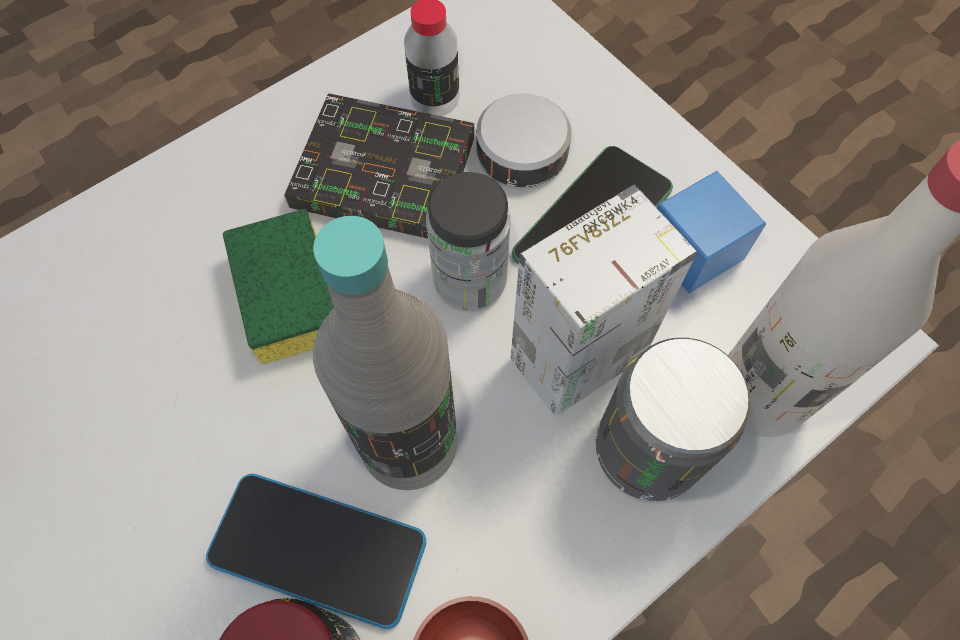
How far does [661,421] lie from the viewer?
0.48 metres

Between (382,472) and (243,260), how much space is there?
0.703 feet

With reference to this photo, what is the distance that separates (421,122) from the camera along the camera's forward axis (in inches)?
27.88

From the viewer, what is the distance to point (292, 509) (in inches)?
22.63

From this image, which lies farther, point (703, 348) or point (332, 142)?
point (332, 142)

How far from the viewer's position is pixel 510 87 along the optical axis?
2.471 feet

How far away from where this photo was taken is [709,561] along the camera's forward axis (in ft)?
3.84

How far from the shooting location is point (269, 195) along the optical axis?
70.1 cm

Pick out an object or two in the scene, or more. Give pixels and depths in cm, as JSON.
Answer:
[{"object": "box", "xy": [377, 163], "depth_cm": 68.9}, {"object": "jar", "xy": [672, 418], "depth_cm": 47.8}]

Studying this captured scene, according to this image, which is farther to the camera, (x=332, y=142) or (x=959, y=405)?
(x=959, y=405)

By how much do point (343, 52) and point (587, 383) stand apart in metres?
0.43

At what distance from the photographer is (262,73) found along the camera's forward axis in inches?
61.99

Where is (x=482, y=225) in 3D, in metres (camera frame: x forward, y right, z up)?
(0.550, 0.002, 0.067)

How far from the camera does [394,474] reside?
544 millimetres

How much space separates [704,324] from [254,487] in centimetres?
38.2

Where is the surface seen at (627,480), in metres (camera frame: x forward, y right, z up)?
(0.555, 0.105, -0.115)

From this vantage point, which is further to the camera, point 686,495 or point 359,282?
point 686,495

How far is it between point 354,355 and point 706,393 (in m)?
0.23
